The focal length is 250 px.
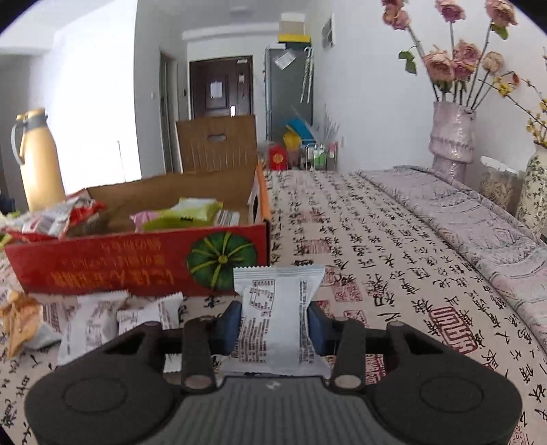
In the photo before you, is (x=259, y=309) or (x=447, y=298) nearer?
(x=259, y=309)

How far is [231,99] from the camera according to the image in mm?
4038

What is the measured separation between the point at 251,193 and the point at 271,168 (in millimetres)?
1541

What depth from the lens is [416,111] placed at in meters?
0.790

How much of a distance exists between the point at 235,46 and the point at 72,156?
3.295m

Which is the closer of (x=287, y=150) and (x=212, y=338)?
(x=212, y=338)

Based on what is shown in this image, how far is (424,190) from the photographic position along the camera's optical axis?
50.5cm

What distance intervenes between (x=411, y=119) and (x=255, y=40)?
4182 mm

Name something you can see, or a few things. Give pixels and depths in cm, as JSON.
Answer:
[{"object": "desk cloth", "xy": [376, 246], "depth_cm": 29.9}, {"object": "red box", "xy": [137, 267], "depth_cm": 19.8}, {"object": "white snack packet", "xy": [275, 318], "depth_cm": 11.8}]

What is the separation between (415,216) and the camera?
387 mm

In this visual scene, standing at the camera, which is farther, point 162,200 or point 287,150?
point 287,150

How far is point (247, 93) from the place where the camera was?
4.000m

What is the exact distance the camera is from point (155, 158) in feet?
9.402

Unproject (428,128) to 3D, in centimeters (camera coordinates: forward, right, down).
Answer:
(73.9, 57.0, -44.0)

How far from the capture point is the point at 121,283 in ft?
0.675

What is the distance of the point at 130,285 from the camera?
208 mm

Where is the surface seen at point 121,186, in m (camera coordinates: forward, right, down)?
(0.372, -0.264, -0.105)

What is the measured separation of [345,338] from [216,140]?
1.208 meters
